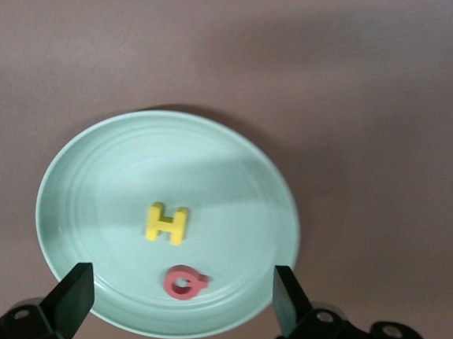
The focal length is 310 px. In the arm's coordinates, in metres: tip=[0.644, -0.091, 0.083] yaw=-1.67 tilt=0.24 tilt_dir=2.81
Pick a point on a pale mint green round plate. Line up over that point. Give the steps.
Pale mint green round plate: pixel (90, 178)
Spot straight below the gripper: (196, 209)
Gap right in the picture ≈ -0.082 m
Gap up in the picture ≈ 0.027 m
Picture right, in the arm's axes = (cos(yaw), sin(yaw)) = (cos(-1.67), sin(-1.67)) = (-0.099, -0.995)
Picture up, in the arm's axes = (-sin(yaw), cos(yaw)) = (0.995, -0.099)
Move = gap right * picture right + gap up * picture up = -0.082 * (-0.099, -0.995) + 0.027 * (0.995, -0.099) = (0.035, 0.079) m
Target = tip + move = (0.644, -0.091) + (0.035, 0.079) = (0.679, -0.012) m
Distance to move = sqrt(0.035^2 + 0.079^2) = 0.086 m
Already lined up (within 0.02 m)? 0.086 >= 0.02, so no
